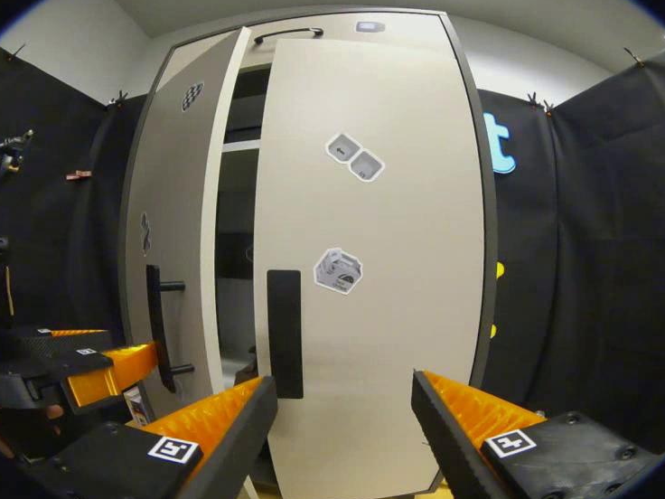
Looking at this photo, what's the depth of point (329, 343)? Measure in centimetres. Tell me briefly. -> The camera is 29.2 cm from point (329, 343).
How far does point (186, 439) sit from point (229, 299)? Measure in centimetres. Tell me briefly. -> Roughly 62.5 cm.
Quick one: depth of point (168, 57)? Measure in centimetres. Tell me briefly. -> It's roughly 35.8 cm from the lens.
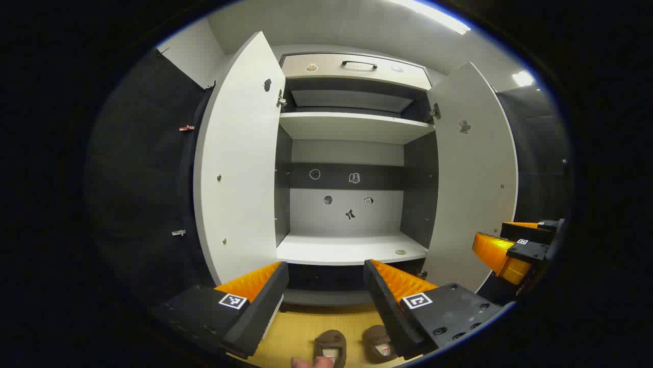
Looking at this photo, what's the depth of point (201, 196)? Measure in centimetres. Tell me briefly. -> The camera is 14.8 cm from point (201, 196).
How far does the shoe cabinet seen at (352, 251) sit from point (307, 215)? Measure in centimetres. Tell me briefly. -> Roughly 29.4 cm.
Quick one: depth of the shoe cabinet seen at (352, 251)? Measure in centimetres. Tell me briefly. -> It's roughly 48.2 cm from the lens.
